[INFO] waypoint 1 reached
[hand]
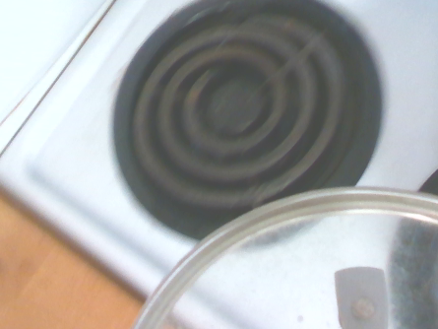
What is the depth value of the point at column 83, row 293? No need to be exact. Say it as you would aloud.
Thirty-eight centimetres
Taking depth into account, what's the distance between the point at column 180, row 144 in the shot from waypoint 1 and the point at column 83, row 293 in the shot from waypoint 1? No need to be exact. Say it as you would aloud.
Eleven centimetres
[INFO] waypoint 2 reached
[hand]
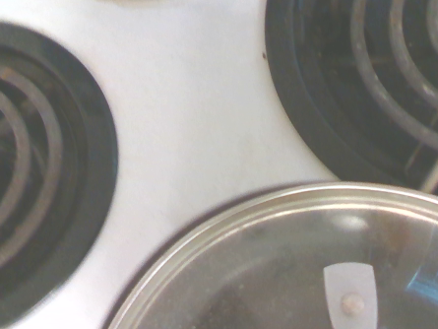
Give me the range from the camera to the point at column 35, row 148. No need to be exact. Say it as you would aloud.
Thirty-two centimetres
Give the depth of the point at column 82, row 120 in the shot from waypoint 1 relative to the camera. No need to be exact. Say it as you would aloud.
Forty-two centimetres
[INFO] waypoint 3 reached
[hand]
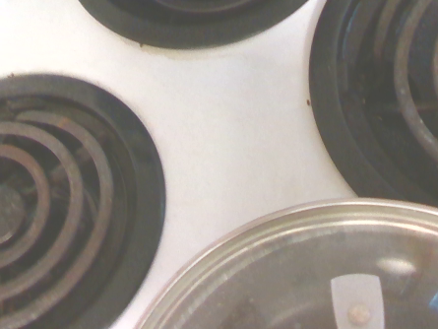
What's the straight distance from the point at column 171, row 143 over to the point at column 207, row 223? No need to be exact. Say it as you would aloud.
Five centimetres
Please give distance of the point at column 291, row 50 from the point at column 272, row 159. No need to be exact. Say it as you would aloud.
Seven centimetres
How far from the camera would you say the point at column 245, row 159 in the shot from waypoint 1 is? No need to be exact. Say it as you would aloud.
Thirty-nine centimetres
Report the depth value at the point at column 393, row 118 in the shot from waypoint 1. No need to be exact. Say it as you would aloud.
Thirty-eight centimetres
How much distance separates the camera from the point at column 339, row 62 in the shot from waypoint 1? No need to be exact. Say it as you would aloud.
Thirty-nine centimetres
